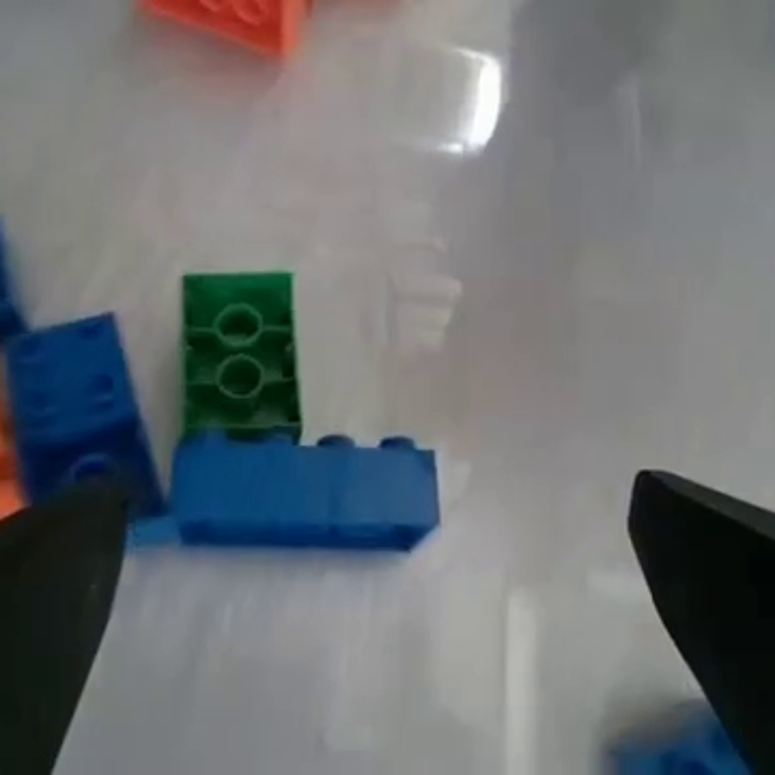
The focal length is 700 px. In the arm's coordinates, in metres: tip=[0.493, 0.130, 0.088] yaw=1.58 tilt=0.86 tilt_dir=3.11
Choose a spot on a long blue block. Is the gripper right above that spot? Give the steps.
Long blue block: at (308, 494)
Going straight down, the gripper lands at: (332, 609)
Offset right in the picture: about -0.008 m
Offset up in the picture: about 0.022 m
Picture right, in the arm's axes = (cos(yaw), sin(yaw)) = (cos(1.58), sin(1.58)) = (-0.009, 1.000)
Picture up, in the arm's axes = (-sin(yaw), cos(yaw)) = (-1.000, -0.009)
Move = offset right * picture right + offset up * picture up = -0.008 * (-0.009, 1.000) + 0.022 * (-1.000, -0.009) = (-0.022, -0.008) m
Goal = tip + move = (0.493, 0.130) + (-0.022, -0.008) = (0.471, 0.122) m
Length of the move = sqrt((-0.022)^2 + (-0.008)^2) = 0.023 m
Lined up (within 0.02 m)? 0.023 >= 0.02, so no
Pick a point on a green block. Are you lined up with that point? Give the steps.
Green block: at (237, 356)
Going straight down, the gripper lands at: (332, 609)
Offset right in the picture: about -0.026 m
Offset up in the picture: about 0.063 m
Picture right, in the arm's axes = (cos(yaw), sin(yaw)) = (cos(1.58), sin(1.58)) = (-0.009, 1.000)
Picture up, in the arm's axes = (-sin(yaw), cos(yaw)) = (-1.000, -0.009)
Move = offset right * picture right + offset up * picture up = -0.026 * (-0.009, 1.000) + 0.063 * (-1.000, -0.009) = (-0.063, -0.027) m
Goal = tip + move = (0.493, 0.130) + (-0.063, -0.027) = (0.430, 0.103) m
Length of the move = sqrt((-0.063)^2 + (-0.027)^2) = 0.069 m
Lined up (within 0.02 m)? 0.069 >= 0.02, so no
